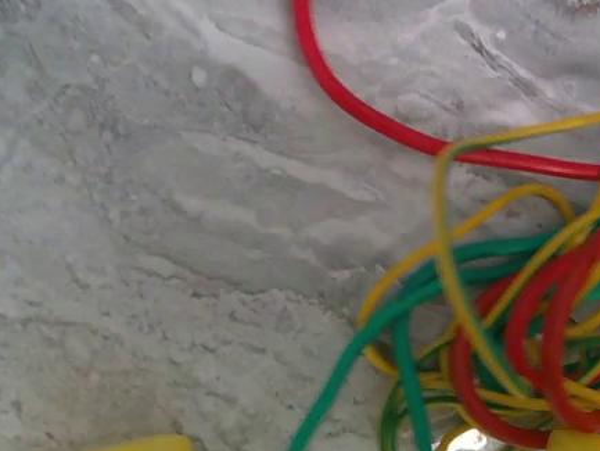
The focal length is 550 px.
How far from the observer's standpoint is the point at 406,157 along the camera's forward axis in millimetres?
95

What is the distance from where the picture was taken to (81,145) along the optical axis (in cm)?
8.6

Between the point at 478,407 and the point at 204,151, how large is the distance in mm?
61

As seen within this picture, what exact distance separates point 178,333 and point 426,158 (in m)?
0.052

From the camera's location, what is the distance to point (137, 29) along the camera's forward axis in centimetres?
8.6

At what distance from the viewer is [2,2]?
0.083 m

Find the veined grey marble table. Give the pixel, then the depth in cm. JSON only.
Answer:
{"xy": [76, 200], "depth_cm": 8.7}

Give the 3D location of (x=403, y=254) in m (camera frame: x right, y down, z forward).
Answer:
(0.019, 0.005, 0.096)

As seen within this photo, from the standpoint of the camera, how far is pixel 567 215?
10.1cm

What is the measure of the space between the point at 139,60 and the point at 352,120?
3.4 centimetres

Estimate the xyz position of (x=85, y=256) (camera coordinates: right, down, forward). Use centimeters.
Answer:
(-3.3, 0.5, 8.8)

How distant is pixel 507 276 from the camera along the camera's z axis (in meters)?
0.094

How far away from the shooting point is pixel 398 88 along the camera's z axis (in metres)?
0.093

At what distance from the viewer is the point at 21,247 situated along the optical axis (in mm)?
86
